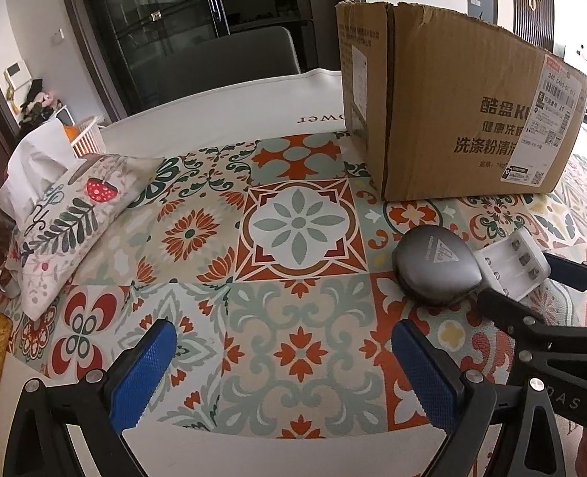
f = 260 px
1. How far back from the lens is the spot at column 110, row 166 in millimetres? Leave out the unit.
226
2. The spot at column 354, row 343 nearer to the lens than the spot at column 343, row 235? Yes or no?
yes
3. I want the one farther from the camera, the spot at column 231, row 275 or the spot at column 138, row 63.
spot at column 138, row 63
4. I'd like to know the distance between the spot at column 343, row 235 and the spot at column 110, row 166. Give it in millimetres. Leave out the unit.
250
